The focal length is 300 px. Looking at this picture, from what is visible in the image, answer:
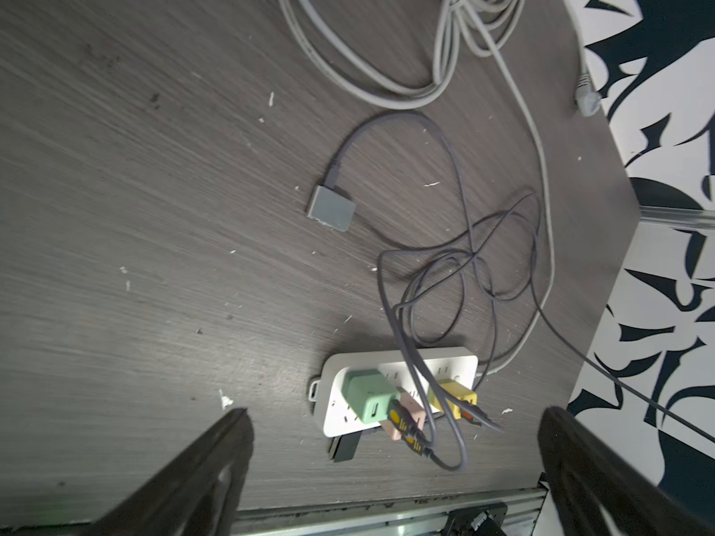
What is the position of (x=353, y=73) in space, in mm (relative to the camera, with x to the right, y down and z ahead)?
(-2, -163, 263)

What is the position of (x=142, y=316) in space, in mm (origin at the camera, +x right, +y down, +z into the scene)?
(-153, 32, 237)

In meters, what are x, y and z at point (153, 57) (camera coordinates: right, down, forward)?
(-0.129, -0.126, 0.203)

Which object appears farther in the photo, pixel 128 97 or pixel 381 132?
pixel 381 132

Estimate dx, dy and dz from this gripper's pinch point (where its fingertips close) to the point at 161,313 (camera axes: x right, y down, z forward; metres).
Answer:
(-0.155, -0.016, 0.146)

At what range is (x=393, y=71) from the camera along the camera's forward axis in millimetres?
279

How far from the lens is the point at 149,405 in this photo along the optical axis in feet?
0.835

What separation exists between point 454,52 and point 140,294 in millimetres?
345

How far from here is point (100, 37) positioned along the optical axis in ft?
0.627

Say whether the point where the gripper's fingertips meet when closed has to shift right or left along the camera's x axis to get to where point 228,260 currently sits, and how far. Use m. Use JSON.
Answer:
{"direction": "left", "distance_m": 0.114}

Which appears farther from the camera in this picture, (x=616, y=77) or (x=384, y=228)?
(x=616, y=77)

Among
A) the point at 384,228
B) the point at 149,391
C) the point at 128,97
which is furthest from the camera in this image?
the point at 384,228

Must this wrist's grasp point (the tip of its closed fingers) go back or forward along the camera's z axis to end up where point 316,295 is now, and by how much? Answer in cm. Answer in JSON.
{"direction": "forward", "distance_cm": 20.4}

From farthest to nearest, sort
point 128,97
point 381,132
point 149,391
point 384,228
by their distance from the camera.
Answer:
point 384,228, point 381,132, point 149,391, point 128,97

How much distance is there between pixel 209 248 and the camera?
247 millimetres

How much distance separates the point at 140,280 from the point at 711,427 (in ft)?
3.258

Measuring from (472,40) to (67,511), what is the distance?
1.697ft

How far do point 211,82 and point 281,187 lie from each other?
0.081m

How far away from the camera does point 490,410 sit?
0.518 meters

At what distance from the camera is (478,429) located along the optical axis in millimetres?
510

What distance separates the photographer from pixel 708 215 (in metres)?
0.638

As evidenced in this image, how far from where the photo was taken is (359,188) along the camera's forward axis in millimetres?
294

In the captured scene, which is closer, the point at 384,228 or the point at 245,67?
the point at 245,67

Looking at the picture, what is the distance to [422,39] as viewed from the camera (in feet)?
0.936

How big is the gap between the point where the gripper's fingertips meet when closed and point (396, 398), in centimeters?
20.2

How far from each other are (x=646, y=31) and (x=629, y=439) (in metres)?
0.787
